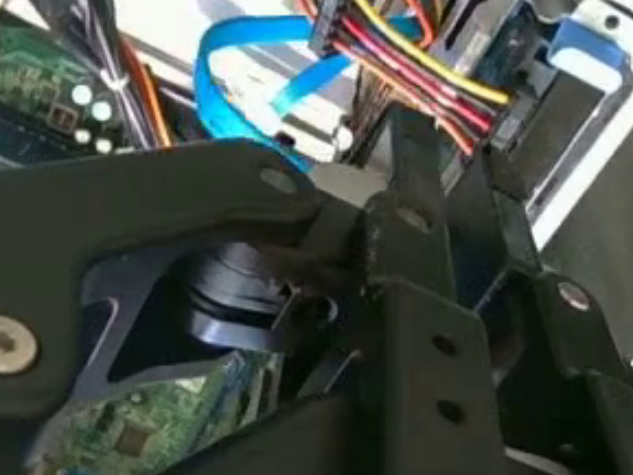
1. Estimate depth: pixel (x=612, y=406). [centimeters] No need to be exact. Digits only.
10
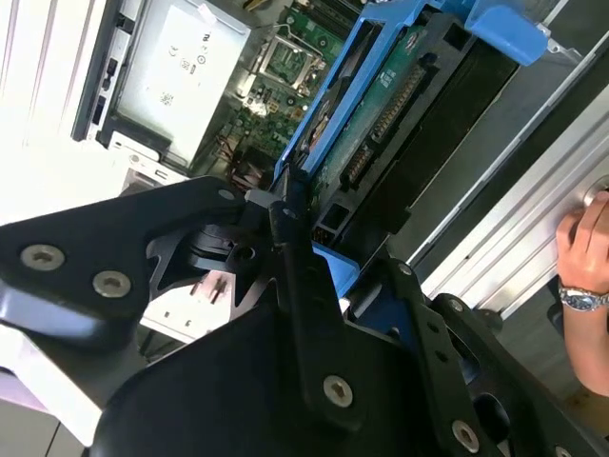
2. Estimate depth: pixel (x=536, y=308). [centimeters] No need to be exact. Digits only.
161
